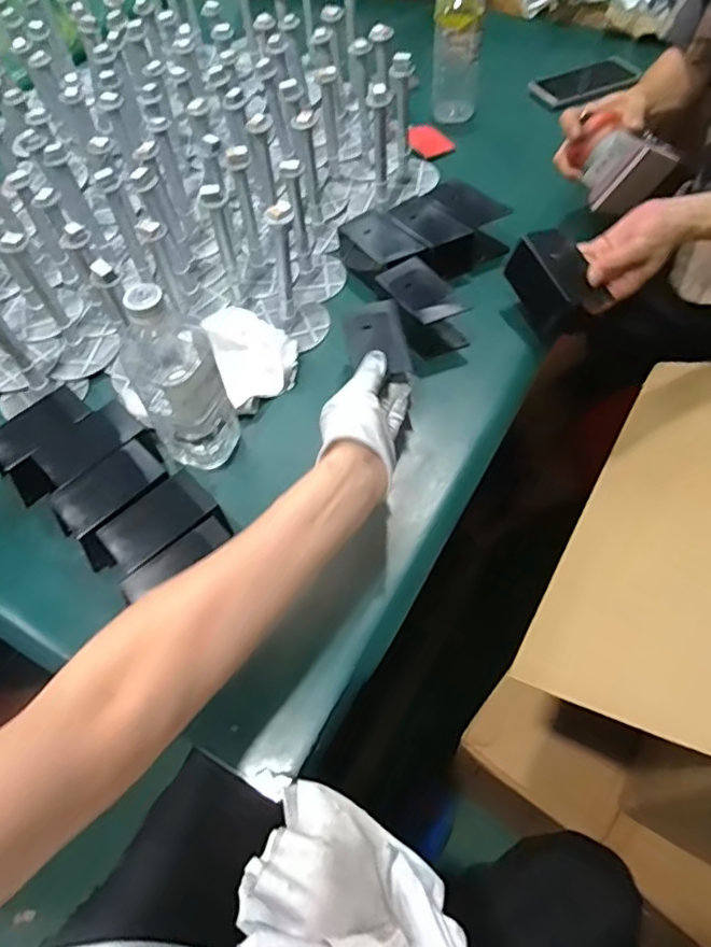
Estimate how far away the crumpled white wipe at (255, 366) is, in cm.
67.9
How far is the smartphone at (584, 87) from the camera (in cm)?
94.8
